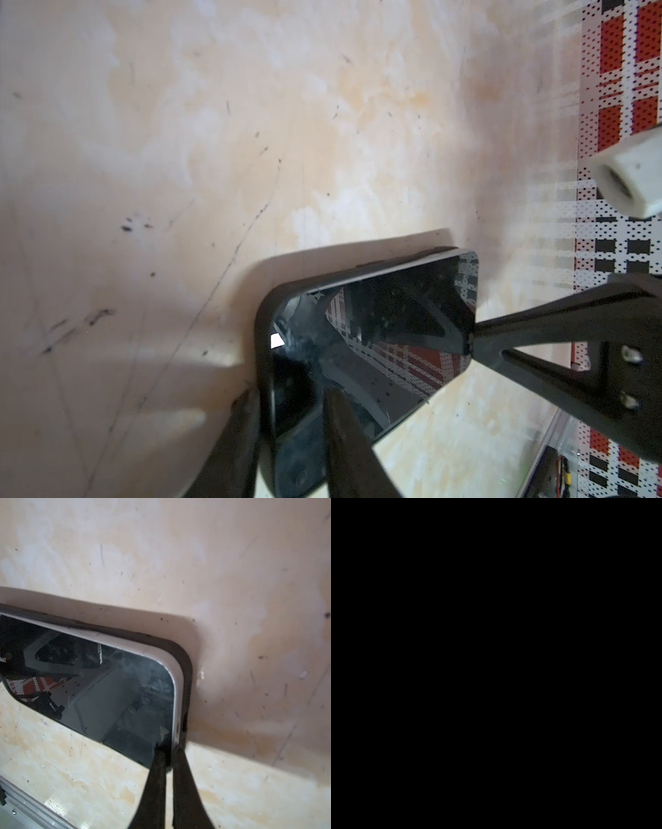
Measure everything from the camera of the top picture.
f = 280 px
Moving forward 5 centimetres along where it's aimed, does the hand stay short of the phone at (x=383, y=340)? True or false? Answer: False.
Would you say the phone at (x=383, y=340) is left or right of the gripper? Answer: It's right for the phone at (x=383, y=340).
